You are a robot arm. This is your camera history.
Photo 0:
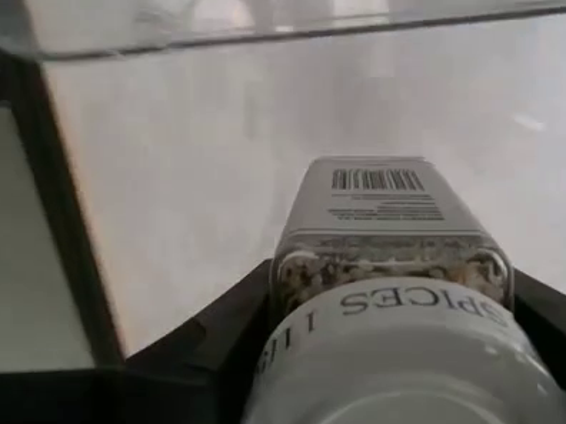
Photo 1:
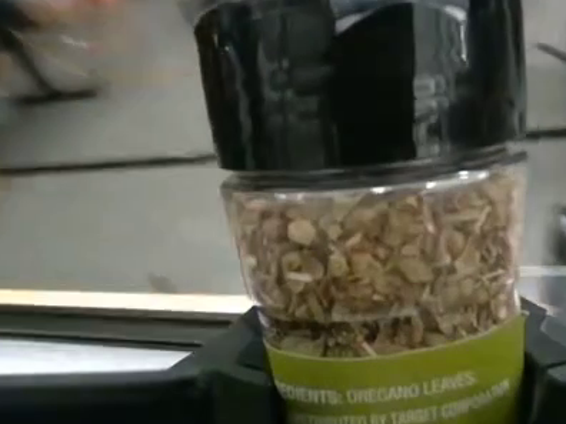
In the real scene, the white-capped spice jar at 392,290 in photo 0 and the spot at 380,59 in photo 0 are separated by 18.9 cm, point to point.
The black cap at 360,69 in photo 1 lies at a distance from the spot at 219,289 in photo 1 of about 148.4 cm.
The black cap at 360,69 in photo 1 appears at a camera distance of 5.4 cm.
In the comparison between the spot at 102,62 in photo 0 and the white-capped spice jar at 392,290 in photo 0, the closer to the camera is the white-capped spice jar at 392,290 in photo 0.
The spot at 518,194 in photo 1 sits 6.1 cm from the camera.
